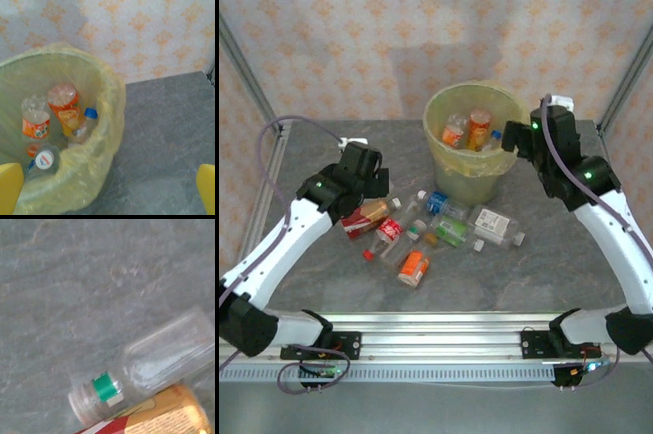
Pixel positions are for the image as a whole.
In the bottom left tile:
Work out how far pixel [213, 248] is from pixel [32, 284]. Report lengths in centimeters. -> 24.4 cm
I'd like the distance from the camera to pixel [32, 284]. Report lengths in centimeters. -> 42.0 cm
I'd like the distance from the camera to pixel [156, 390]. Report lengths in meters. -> 0.287 m
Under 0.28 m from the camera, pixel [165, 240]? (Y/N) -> N
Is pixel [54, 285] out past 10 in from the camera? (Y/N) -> Y
